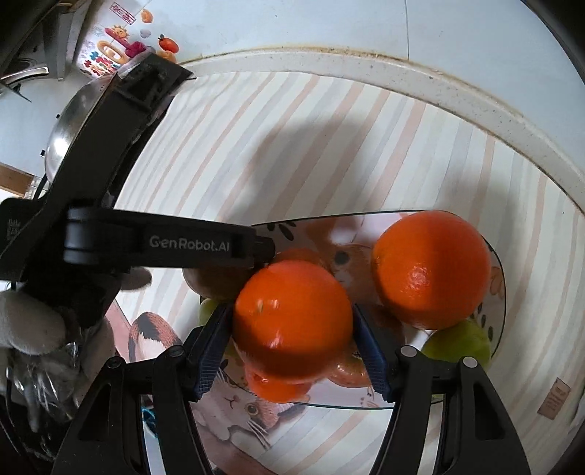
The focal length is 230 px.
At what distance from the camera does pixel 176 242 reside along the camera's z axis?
7.8cm

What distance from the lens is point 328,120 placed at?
22.8cm

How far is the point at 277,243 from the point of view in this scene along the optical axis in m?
0.203

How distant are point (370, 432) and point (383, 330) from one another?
16.7cm

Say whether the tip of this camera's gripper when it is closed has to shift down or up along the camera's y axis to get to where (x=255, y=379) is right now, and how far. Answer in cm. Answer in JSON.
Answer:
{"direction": "down", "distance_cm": 5.7}

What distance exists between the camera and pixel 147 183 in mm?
330

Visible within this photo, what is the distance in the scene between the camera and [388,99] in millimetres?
206

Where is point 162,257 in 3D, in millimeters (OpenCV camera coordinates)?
(-47, 3, 74)

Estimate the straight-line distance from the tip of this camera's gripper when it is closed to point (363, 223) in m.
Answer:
0.091

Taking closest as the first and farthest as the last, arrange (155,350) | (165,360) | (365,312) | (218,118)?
(165,360)
(365,312)
(155,350)
(218,118)

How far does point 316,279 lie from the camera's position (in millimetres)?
100

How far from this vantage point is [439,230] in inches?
4.10

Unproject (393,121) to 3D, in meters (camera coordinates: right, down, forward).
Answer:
(0.112, -0.138, 0.201)

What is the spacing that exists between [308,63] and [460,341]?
1.131 ft

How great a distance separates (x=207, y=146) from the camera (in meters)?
0.288

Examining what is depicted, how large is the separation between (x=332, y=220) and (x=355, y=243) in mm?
27

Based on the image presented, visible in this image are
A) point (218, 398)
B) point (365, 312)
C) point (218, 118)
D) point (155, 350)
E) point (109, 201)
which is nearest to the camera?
point (365, 312)

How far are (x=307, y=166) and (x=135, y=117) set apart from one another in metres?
0.180

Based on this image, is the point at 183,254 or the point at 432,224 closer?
the point at 183,254

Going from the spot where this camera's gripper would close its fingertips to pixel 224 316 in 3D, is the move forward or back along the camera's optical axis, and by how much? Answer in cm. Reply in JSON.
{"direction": "back", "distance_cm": 3.4}

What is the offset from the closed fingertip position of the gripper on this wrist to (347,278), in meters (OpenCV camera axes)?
(0.047, -0.011, 0.056)

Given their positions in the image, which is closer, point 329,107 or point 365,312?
point 365,312

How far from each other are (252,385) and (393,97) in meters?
0.324

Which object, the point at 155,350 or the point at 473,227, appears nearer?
the point at 473,227

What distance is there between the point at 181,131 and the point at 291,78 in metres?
0.205

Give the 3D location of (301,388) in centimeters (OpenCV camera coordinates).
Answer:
(0.8, 10.1, 14.0)

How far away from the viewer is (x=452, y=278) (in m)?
0.096
